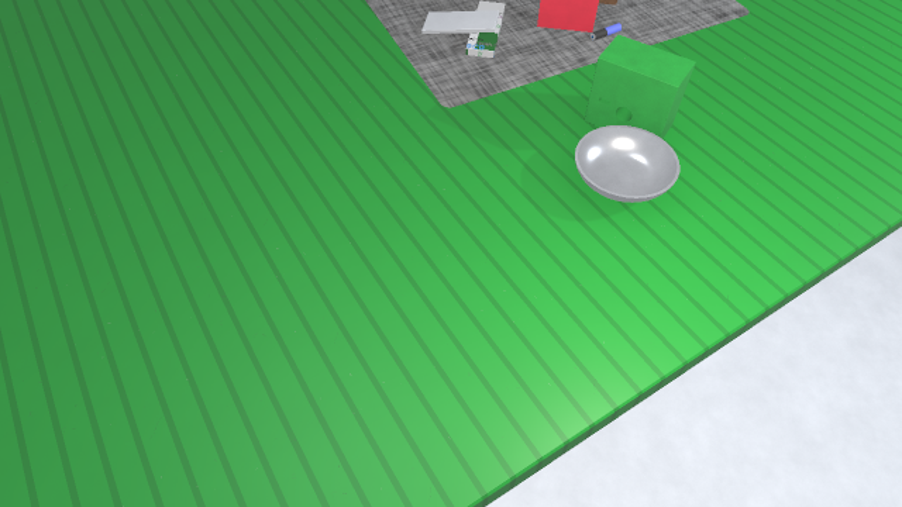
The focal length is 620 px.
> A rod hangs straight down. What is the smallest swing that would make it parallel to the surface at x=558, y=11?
0°
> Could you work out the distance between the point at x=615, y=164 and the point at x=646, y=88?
83 mm
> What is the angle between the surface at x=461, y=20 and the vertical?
82°
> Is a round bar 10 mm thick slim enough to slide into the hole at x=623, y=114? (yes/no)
yes
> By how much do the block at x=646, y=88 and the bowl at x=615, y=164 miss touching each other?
9 mm
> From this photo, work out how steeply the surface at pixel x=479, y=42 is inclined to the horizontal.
1°
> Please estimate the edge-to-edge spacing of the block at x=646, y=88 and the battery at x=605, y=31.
112 mm
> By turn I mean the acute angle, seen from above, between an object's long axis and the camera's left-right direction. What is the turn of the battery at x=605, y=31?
30°
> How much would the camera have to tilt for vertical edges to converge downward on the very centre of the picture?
37°
